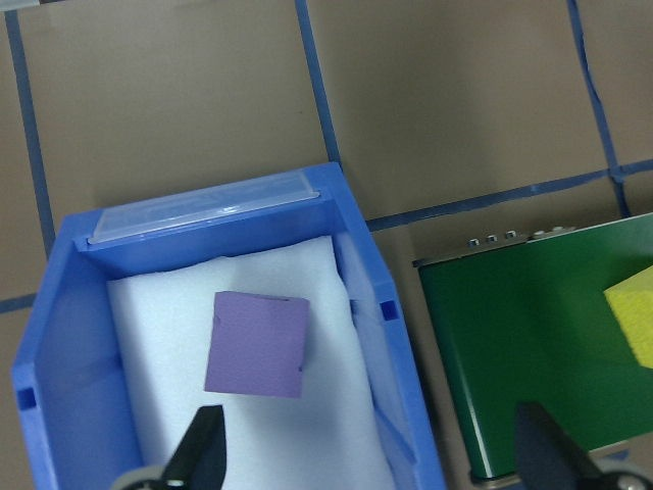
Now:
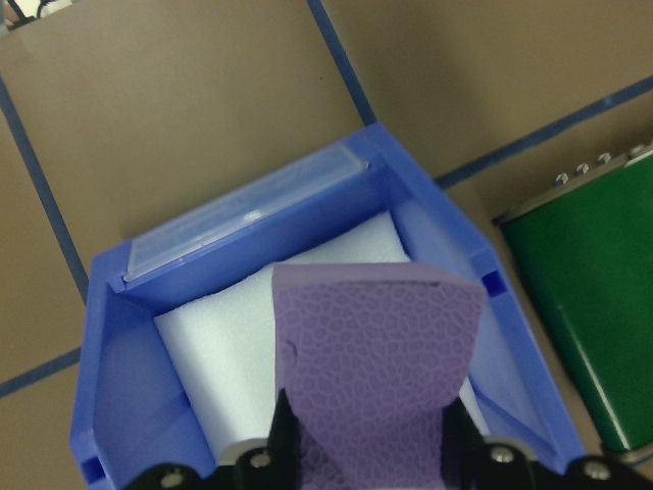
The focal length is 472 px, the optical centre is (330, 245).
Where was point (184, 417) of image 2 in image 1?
[114, 374]
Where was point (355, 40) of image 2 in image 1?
[338, 86]
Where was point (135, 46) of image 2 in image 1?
[147, 44]
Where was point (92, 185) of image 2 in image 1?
[79, 154]
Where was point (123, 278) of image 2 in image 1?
[88, 240]
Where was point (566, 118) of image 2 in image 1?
[497, 194]
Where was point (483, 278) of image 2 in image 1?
[381, 304]
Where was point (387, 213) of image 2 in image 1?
[329, 238]
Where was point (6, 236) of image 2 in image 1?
out of view
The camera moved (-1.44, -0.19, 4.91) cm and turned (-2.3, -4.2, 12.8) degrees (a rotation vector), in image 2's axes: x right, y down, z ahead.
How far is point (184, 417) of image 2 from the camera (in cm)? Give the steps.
Same point in image 1: (114, 374)
Lens distortion: small
Corrected for the turn = (114, 374) rotated by (2.3, 4.2, -12.8) degrees = (187, 390)
Shift in y = 390 − 417 = -27 px
Pixels from centre = 390 − 245 = 145 px
Depth = (focal length × move down − pixels from centre × move ahead) / shift = (472 × (-0.19) − 145 × 4.91) / (-27) = (-89.68 − 711.95) / (-27) = -801.63 / (-27) = 29.7 cm
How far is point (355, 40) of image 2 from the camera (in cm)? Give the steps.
Same point in image 1: (338, 86)
Lens distortion: small
Corrected for the turn = (338, 86) rotated by (2.3, 4.2, -12.8) degrees = (335, 63)
Shift in y = 63 − 40 = 23 px
Pixels from centre = 63 − 245 = -182 px
Depth = (focal length × move down − pixels from centre × move ahead) / shift = (472 × (-0.19) − (-182) × 4.91) / 23 = (-89.68 − (-893.62)) / 23 = 803.94 / 23 = 35.0 cm
